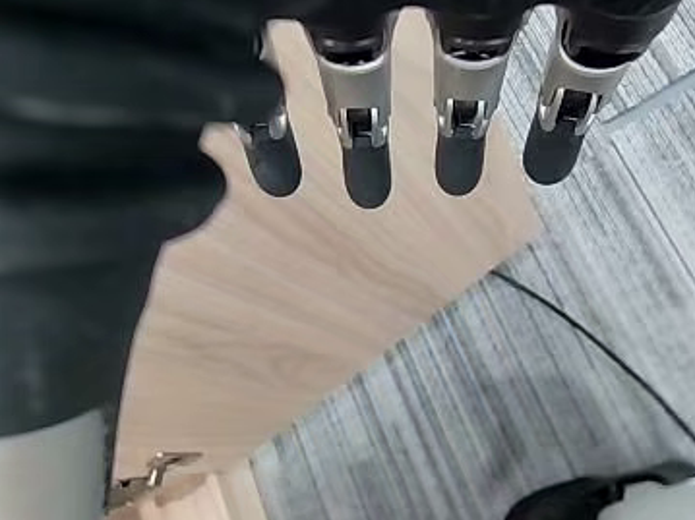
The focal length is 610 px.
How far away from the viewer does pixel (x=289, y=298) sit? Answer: 41.0 centimeters
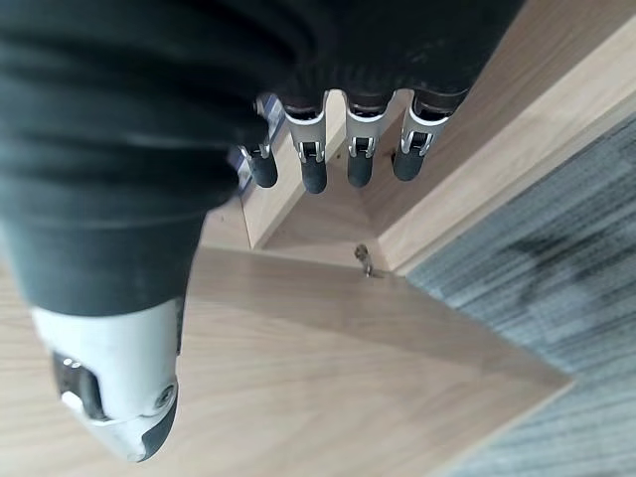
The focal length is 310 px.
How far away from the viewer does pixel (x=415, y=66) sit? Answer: 6.9 centimeters
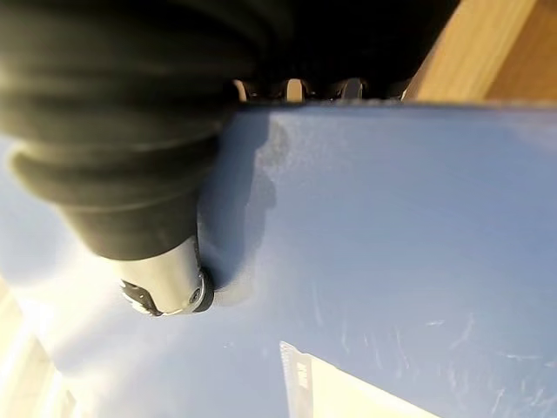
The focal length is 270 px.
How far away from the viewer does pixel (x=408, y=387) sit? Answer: 11.5 centimeters
